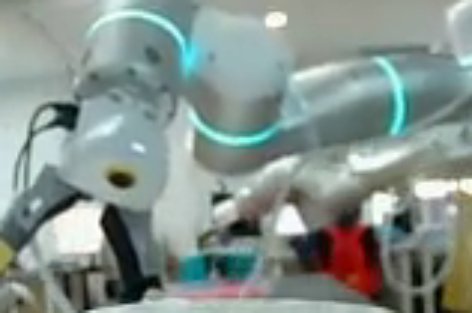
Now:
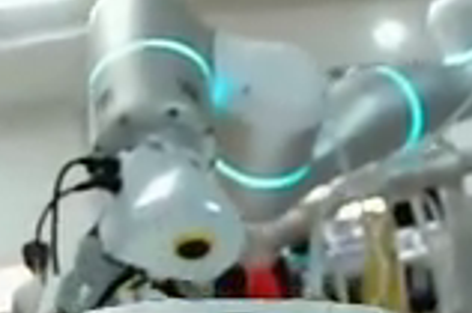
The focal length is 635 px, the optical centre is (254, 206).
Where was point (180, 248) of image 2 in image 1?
[111, 178]
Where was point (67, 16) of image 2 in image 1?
out of view
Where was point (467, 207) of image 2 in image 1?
out of view
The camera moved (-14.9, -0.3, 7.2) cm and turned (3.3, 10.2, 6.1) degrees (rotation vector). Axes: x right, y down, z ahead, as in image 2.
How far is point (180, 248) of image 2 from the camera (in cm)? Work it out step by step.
Match in image 1: (111, 178)
Lens distortion: small
Corrected for the turn = (111, 178) rotated by (-3.3, -10.2, -6.1) degrees = (-14, 237)
Parallax in x = -14 - 180 = -194 px
Pixels from centre = -14 - 254 = -268 px
Depth = (focal length * move right - pixels from centre * move ahead) / parallax = (635 * (-14.9) - (-268) * 7.2) / (-194) = (-9461.5 - (-1929.6)) / (-194) = -7531.9 / (-194) = 38.8 cm
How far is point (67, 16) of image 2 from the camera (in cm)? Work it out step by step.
Match in image 1: out of view, so can't triangulate
Estimated depth ~ 368.7 cm
